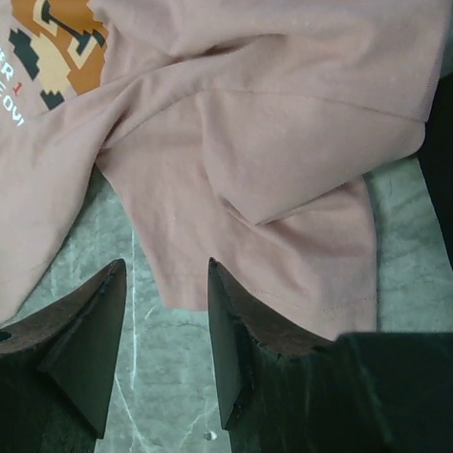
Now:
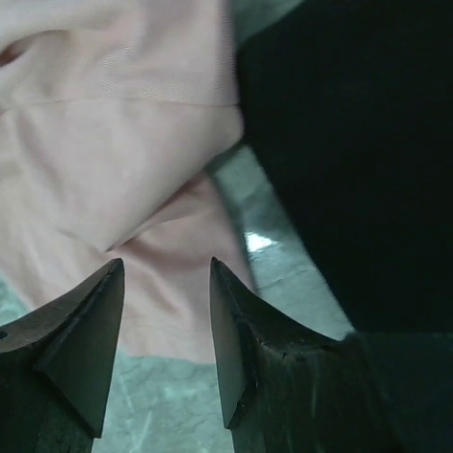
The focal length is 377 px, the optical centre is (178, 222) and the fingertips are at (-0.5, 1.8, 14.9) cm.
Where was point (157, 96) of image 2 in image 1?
[359, 101]
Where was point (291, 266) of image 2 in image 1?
[420, 275]
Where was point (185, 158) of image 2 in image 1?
[367, 157]
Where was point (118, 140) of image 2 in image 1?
[307, 132]
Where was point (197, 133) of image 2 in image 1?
[385, 139]
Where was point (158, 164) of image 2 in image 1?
[341, 157]
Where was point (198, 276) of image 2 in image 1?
[332, 263]
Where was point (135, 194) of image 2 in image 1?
[308, 179]
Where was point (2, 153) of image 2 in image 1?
[181, 125]
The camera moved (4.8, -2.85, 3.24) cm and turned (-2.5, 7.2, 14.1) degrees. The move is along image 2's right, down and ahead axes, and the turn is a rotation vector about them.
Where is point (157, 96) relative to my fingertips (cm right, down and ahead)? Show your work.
In image 1: (359, 101)
Lens distortion: small
Corrected for the turn = (359, 101) rotated by (2.5, -7.2, -14.1) degrees = (272, 55)
Shift in x = 272 - 157 = 115 px
Pixels from centre = 272 - 178 = 94 px
Depth = (focal length * move right - pixels from centre * move ahead) / shift = (377 * 4.8 - 94 * 3.24) / 115 = (1809.6 - 304.56) / 115 = 1505.04 / 115 = 13.1 cm
Right of the camera = (x - centre x) * depth / focal length = (157 - 178) * 13.1 / 377 = -0.7 cm
Down from the camera = (y - centre y) * depth / focal length = (96 - 222) * 13.1 / 377 = -4.4 cm
Offset = (right, down, depth) - fingertips = (-0.7, -4.4, 13.1) - (-0.5, 1.8, 14.9) = (-0.2, -6.2, -1.8) cm
Would closing now pinch that exact spot? no
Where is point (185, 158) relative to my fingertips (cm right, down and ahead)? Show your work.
In image 1: (367, 157)
Lens distortion: small
Corrected for the turn = (367, 157) rotated by (2.5, -7.2, -14.1) degrees = (291, 107)
Shift in x = 291 - 185 = 106 px
Pixels from centre = 291 - 178 = 113 px
Depth = (focal length * move right - pixels from centre * move ahead) / shift = (377 * 4.8 - 113 * 3.24) / 106 = (1809.6 - 366.12) / 106 = 1443.48 / 106 = 13.6 cm
Right of the camera = (x - centre x) * depth / focal length = (185 - 178) * 13.6 / 377 = 0.3 cm
Down from the camera = (y - centre y) * depth / focal length = (158 - 222) * 13.6 / 377 = -2.3 cm
Offset = (right, down, depth) - fingertips = (0.3, -2.3, 13.6) - (-0.5, 1.8, 14.9) = (0.8, -4.1, -1.3) cm
Would closing now pinch that exact spot? no
